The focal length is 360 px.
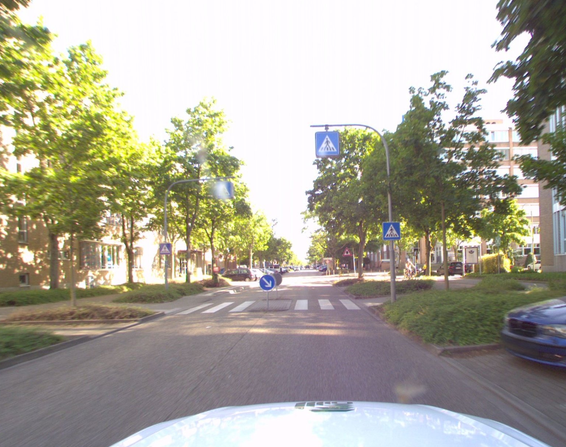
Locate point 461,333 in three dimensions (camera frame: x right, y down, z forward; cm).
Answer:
(334, 199, 612)

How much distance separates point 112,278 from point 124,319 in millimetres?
24592

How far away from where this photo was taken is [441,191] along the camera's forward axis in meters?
11.3

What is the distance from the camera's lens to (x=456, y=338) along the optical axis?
6.07m

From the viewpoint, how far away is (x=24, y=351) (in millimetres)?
7306

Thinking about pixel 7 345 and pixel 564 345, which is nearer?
pixel 564 345

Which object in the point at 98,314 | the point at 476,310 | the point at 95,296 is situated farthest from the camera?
the point at 95,296

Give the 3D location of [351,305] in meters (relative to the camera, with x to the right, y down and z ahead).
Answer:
(2.87, 3.28, 14.01)

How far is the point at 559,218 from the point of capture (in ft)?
75.6

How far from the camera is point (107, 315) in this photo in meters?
11.9

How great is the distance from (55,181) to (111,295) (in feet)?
39.2

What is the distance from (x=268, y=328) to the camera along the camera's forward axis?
346 inches

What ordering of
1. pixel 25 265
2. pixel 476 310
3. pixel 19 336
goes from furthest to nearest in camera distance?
pixel 25 265
pixel 19 336
pixel 476 310

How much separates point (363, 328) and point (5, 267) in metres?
22.2

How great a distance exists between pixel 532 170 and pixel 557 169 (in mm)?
1127

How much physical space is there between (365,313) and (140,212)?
1985cm

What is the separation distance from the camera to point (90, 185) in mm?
12198

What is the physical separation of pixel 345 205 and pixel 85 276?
2162 cm

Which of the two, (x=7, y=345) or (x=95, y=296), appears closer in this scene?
(x=7, y=345)

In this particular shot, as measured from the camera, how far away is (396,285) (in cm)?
1732

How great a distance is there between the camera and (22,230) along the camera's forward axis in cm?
2377

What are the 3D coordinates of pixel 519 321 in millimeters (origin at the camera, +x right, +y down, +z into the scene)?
(3361, 1351, 4589)

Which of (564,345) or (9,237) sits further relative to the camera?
(9,237)
